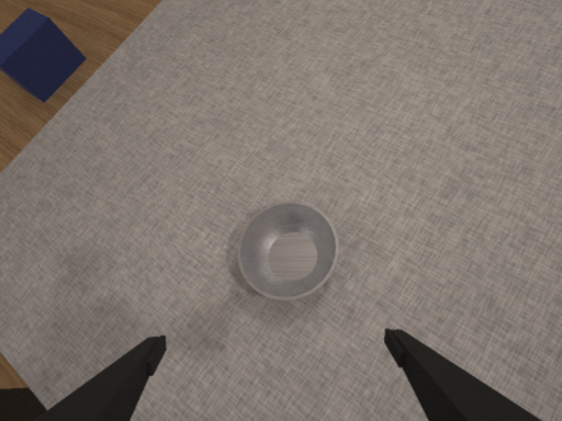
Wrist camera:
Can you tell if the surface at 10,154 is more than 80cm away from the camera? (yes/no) yes
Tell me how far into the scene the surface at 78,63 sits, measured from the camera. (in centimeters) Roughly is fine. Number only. 190
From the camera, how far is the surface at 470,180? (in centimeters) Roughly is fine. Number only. 39
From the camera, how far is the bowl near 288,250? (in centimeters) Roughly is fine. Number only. 40
